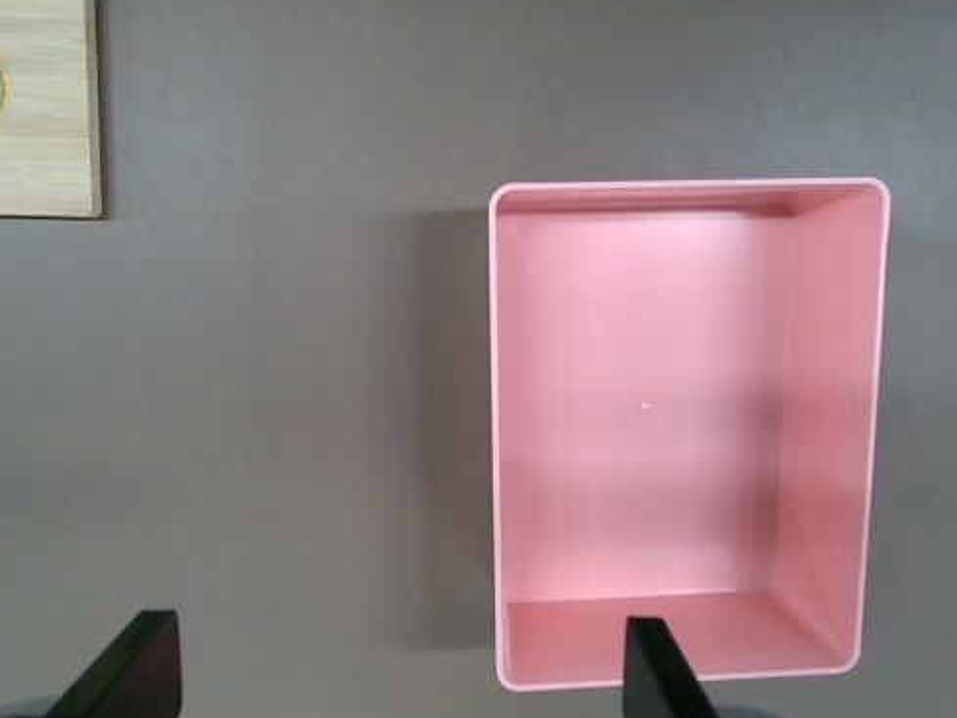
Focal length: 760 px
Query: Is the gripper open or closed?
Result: The gripper is open, with its two fingers spread apart.
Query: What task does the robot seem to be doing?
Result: It may be about to pick something up or place something, but no clear task can be told from this one view.
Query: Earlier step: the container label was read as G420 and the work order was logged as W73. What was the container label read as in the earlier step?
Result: G420
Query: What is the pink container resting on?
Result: The pink container is resting on a plain grey surface.
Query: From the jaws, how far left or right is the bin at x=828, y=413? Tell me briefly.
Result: Looks like 269 mm right.
